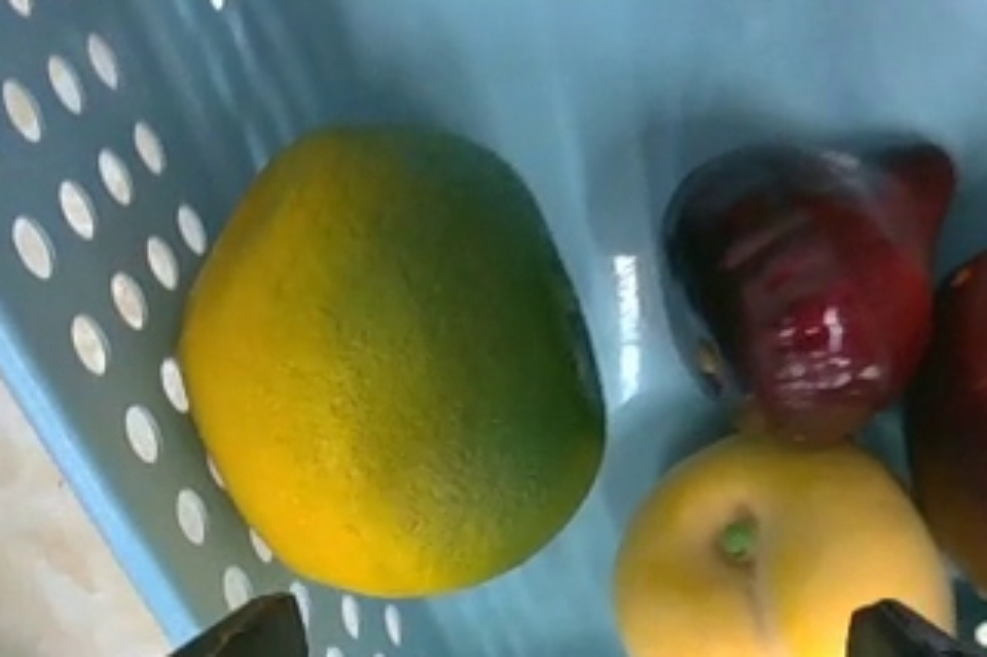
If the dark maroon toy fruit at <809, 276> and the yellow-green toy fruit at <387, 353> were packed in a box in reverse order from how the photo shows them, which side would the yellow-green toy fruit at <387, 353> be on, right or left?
Right.
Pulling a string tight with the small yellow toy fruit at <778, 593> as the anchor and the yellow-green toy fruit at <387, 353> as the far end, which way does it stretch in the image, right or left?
Left.
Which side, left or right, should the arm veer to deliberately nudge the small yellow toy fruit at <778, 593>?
Right.
